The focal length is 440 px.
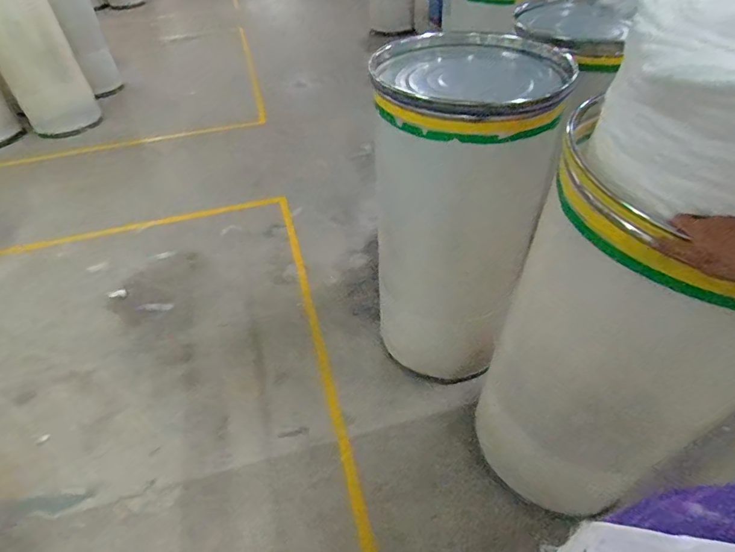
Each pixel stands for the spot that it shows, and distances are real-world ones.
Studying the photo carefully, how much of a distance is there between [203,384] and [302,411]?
14.88 inches

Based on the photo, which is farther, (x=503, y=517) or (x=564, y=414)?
(x=503, y=517)

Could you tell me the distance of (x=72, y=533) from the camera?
1.330m

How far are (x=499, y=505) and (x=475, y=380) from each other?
0.449 metres

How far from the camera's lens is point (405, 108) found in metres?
1.044

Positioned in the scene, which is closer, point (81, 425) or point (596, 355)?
point (596, 355)

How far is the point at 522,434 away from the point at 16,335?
82.40 inches

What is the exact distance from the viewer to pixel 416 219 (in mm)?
1331

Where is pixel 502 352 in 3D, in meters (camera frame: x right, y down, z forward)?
(0.330, 0.187, 1.080)

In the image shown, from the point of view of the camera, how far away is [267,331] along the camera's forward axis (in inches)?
72.04

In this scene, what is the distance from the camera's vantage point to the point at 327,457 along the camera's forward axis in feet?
4.903

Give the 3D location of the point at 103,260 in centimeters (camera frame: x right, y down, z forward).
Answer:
(-136.0, -7.9, 226.5)

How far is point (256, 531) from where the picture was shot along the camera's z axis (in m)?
1.305

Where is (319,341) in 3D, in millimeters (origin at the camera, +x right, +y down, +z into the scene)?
(-189, 261, 1738)

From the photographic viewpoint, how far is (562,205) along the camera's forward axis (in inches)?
30.44

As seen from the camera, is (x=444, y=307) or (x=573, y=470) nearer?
(x=573, y=470)

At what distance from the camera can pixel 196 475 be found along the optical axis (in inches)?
55.78

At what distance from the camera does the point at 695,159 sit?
530mm

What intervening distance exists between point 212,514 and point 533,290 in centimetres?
116.6

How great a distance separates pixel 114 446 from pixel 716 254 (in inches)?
66.07

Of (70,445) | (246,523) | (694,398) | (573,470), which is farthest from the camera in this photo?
(70,445)

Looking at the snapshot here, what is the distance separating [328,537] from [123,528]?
62.8 cm

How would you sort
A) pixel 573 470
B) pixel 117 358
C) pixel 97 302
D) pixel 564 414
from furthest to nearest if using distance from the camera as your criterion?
pixel 97 302, pixel 117 358, pixel 573 470, pixel 564 414
